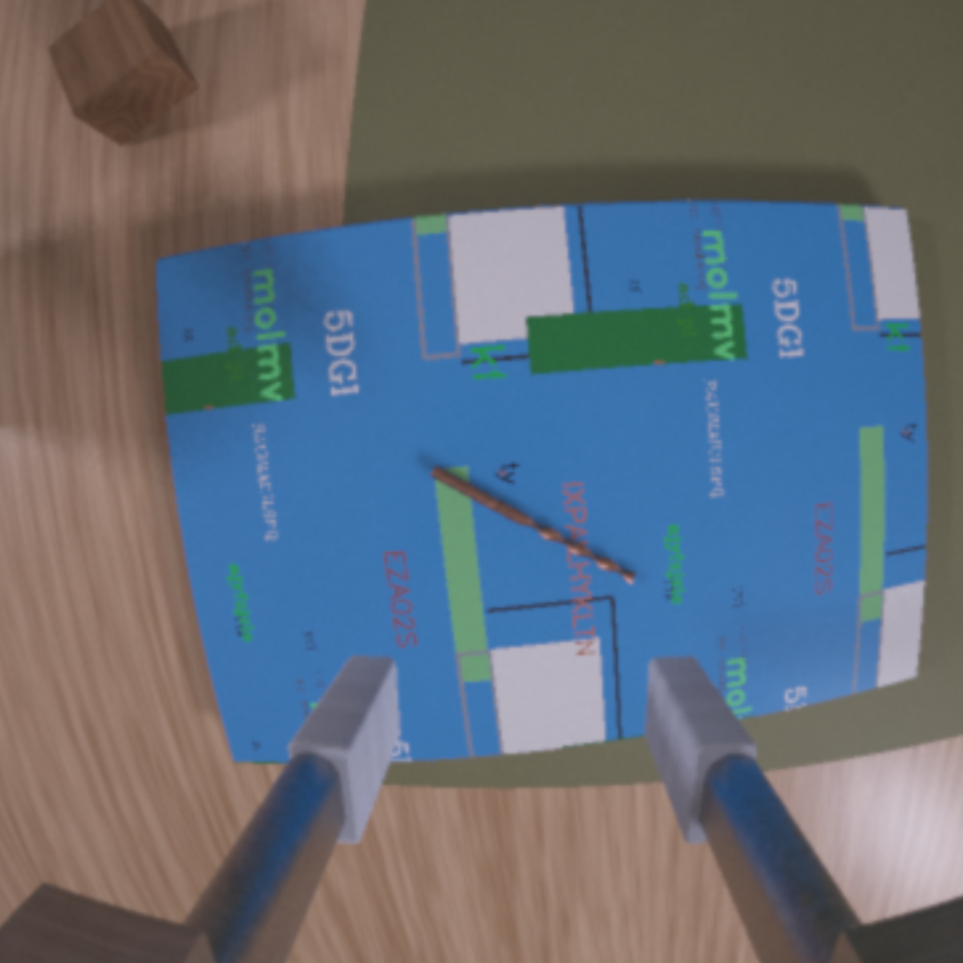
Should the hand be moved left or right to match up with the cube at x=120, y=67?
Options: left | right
left
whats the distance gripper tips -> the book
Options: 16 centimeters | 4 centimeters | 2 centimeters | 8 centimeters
8 centimeters
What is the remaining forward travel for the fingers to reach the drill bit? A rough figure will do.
5 centimeters
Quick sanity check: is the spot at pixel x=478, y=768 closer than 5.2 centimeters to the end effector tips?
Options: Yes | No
No
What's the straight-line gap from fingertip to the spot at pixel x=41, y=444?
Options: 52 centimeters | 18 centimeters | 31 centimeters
18 centimeters
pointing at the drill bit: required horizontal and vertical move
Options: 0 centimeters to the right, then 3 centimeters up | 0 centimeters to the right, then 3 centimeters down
0 centimeters to the right, then 3 centimeters up
